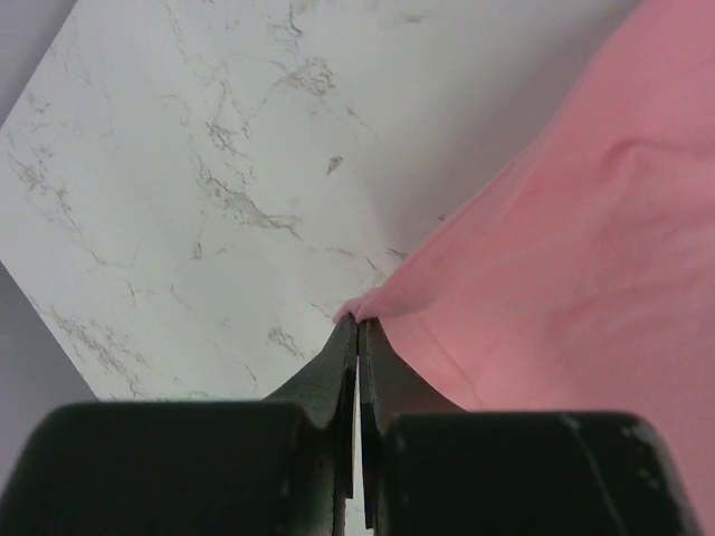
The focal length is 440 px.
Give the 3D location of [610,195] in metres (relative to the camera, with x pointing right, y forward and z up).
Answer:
(0.106, 0.188, 0.032)

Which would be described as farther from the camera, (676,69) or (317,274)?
(317,274)

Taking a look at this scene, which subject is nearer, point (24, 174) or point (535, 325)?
point (535, 325)

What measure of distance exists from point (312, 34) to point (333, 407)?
0.20m

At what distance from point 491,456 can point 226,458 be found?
0.063 ft

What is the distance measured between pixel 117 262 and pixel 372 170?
0.20 metres

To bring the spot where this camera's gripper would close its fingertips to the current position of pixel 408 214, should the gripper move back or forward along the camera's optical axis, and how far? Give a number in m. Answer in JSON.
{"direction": "forward", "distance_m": 0.072}

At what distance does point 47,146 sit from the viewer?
0.30 metres

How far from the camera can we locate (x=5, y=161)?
318 mm

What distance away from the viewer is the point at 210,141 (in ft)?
0.82

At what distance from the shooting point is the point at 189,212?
0.27m

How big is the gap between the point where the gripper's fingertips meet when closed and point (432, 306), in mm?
91

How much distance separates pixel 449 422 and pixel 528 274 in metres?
0.19

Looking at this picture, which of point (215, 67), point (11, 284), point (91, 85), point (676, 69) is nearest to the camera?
point (676, 69)

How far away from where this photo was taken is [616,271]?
0.20 metres

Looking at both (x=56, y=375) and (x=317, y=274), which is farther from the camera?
(x=56, y=375)

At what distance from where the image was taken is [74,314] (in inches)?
13.32

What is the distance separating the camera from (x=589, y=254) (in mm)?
197

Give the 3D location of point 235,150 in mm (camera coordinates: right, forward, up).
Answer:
(-73, 247, 68)

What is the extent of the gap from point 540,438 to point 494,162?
7.26 inches

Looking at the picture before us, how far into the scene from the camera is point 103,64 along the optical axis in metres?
0.26

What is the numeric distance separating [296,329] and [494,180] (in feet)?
0.47

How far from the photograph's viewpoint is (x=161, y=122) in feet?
0.85

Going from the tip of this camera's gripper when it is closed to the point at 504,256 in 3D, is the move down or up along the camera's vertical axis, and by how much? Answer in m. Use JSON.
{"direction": "up", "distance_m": 0.025}

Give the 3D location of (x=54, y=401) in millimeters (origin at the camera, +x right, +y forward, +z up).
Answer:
(-272, 381, -116)

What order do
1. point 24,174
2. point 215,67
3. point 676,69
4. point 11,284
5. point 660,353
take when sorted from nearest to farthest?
point 676,69 < point 660,353 < point 215,67 < point 24,174 < point 11,284

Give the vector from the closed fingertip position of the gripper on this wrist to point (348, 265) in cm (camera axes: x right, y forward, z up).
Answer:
(-0.7, 9.2, 2.1)
